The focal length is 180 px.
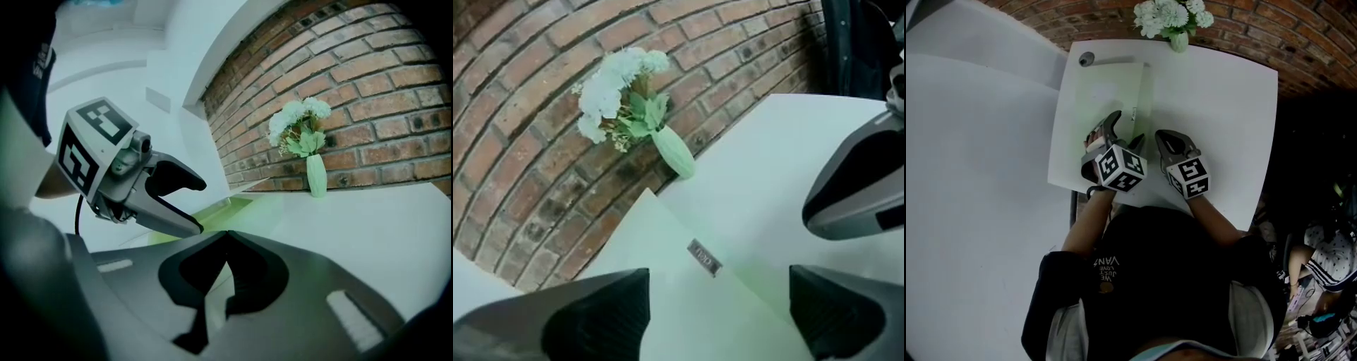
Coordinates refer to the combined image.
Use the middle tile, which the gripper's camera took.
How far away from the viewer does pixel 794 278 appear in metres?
0.07

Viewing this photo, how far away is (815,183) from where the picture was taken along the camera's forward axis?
0.11 meters

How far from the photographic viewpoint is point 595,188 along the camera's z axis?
372 millimetres

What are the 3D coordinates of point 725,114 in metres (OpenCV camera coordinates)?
(0.122, -0.180, 0.446)

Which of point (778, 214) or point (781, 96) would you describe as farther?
point (781, 96)

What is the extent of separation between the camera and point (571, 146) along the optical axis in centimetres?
32.8

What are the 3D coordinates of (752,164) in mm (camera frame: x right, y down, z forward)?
(142, -31, 321)

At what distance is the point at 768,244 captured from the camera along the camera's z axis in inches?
8.24

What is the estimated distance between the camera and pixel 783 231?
0.21 meters

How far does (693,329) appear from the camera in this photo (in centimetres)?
18.4

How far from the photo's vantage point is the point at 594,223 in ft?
1.29

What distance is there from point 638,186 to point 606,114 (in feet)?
0.68

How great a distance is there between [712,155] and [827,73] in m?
0.82

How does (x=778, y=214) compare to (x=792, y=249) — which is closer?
(x=792, y=249)

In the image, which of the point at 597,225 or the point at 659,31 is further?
the point at 597,225

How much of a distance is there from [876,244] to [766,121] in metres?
0.35

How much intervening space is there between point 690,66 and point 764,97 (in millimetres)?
274
